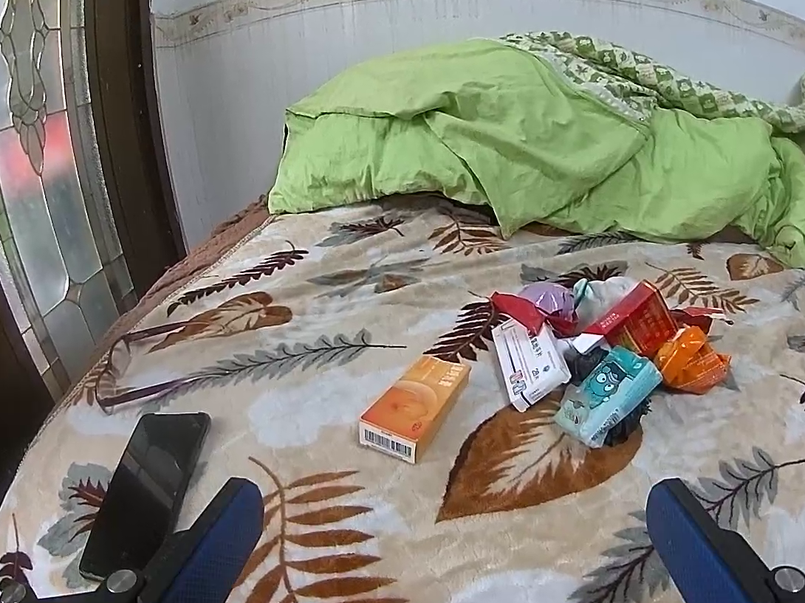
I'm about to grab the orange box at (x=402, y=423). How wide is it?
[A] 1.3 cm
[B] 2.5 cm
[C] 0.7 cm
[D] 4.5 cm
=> [D]
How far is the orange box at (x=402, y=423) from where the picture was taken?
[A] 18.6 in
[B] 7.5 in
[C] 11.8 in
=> [C]
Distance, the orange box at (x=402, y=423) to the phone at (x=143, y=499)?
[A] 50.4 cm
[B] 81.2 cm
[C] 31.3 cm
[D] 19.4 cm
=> [D]
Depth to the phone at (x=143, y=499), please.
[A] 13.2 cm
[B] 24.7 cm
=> [B]
